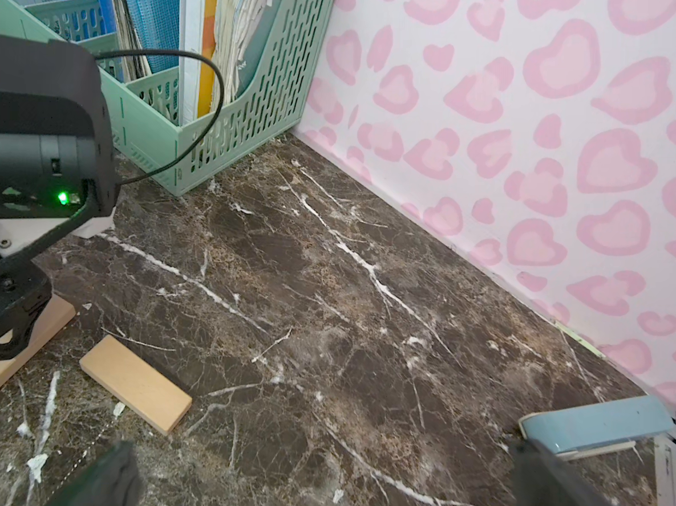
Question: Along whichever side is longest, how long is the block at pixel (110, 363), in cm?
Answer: Around 9.1 centimeters.

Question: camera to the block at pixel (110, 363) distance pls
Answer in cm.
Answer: Around 31.2 centimeters.

